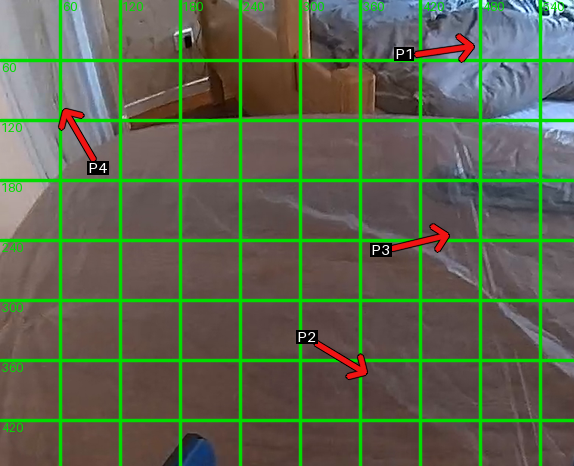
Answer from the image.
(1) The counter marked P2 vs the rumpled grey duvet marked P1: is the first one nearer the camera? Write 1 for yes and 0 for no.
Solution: 1
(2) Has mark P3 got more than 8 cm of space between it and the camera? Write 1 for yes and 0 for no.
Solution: 1
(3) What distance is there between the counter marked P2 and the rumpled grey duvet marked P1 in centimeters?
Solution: I'd say 142.1 cm.
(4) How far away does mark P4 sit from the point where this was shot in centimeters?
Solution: 56.4 cm, roughly.
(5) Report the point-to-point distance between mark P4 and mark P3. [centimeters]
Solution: approx 55.9 cm
